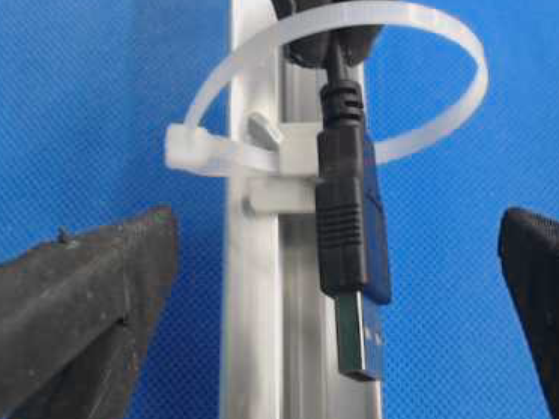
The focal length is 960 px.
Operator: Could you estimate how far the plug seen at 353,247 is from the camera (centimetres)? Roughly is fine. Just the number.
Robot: 14
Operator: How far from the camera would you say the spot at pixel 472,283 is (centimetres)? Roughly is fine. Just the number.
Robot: 21
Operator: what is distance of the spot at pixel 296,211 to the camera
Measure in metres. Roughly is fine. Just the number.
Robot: 0.17
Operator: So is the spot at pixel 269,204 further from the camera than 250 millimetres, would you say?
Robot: no
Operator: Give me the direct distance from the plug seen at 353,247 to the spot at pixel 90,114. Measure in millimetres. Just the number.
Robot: 102
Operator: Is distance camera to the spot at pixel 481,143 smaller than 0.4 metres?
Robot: yes
